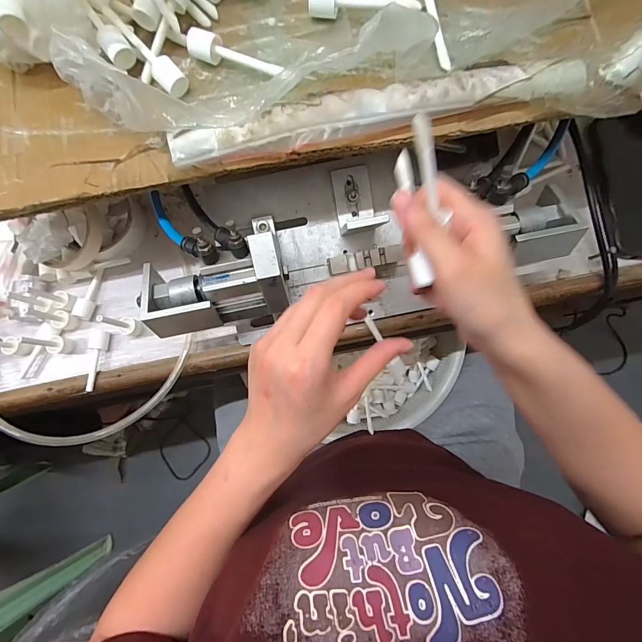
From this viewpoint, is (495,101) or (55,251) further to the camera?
(55,251)

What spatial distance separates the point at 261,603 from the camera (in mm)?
176

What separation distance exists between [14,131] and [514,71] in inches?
15.10

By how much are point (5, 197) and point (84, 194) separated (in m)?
0.065

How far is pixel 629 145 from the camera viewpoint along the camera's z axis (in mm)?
450

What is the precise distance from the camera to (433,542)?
0.206 metres

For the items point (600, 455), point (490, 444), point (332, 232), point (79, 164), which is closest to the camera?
point (600, 455)

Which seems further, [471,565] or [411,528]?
[411,528]

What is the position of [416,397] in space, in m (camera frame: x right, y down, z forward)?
(0.158, 0.128, 0.591)

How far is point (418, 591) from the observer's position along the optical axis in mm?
191

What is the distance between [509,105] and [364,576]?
0.327m

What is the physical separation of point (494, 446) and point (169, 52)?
0.555 metres

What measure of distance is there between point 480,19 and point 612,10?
0.325 ft

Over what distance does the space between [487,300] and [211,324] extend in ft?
0.739

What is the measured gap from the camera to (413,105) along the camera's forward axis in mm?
255

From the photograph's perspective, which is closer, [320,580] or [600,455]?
[320,580]

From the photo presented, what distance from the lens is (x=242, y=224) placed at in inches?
13.61

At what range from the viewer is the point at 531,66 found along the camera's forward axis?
258 mm

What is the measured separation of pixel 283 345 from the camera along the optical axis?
0.686 ft

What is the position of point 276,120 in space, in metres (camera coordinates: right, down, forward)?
(-0.032, -0.143, 0.254)

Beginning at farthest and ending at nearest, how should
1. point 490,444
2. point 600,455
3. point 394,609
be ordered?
point 490,444 > point 600,455 > point 394,609

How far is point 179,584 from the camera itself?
0.781 ft

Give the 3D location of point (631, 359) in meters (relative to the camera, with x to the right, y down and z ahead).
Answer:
(1.043, 0.130, 1.210)
